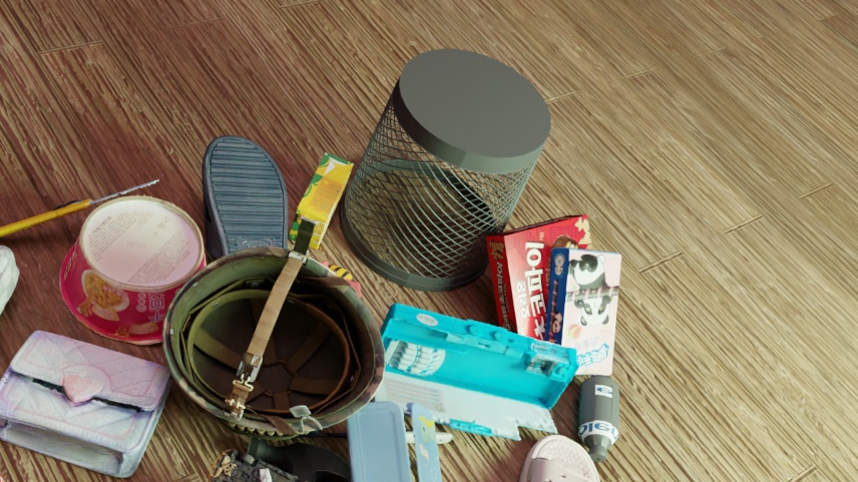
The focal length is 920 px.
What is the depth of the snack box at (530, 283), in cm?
114.8
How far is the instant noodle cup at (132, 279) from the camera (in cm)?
105.6
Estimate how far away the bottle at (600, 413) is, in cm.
109.1
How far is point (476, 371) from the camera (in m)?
0.996
